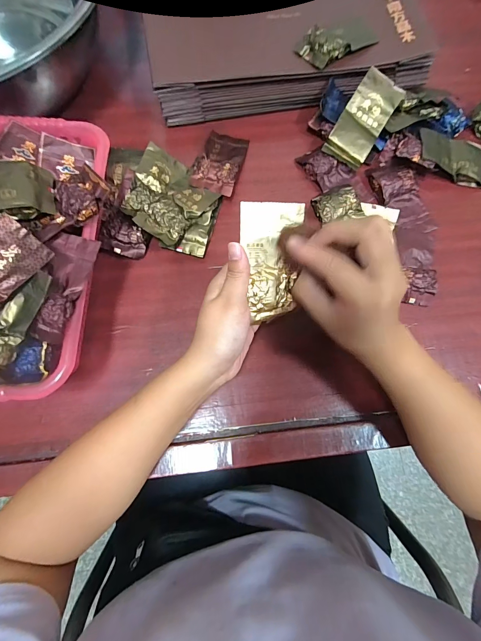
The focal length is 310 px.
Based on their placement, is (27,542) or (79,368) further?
(79,368)

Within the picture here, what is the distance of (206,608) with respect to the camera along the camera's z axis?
244mm

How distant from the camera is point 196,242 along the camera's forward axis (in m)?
0.386

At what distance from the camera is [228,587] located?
0.872 ft

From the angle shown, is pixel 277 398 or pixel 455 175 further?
pixel 455 175

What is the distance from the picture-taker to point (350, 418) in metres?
0.344

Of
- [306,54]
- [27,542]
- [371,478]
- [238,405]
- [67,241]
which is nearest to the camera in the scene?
[27,542]

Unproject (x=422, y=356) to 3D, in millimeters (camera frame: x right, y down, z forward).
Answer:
(168, 33, 286)

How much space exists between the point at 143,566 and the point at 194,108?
0.577 metres

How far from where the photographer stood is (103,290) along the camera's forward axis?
0.375 m

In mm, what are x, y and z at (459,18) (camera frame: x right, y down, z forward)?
(414, -570, 584)

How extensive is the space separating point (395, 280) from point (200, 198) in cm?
26.0

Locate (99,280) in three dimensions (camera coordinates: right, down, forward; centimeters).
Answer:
(-17.2, -4.9, 37.6)

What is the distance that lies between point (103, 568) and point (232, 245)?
54.9 centimetres

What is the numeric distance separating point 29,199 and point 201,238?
0.583ft

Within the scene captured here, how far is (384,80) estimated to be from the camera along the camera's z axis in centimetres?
40.6

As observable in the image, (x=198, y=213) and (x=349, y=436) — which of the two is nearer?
(x=349, y=436)

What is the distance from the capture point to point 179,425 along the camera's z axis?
0.953 ft

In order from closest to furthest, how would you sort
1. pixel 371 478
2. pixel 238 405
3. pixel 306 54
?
pixel 238 405 < pixel 306 54 < pixel 371 478

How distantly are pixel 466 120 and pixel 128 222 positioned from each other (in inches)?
19.66

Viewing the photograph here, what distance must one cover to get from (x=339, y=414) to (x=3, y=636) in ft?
1.033

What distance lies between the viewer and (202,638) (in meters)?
0.215

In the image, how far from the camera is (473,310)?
390 millimetres
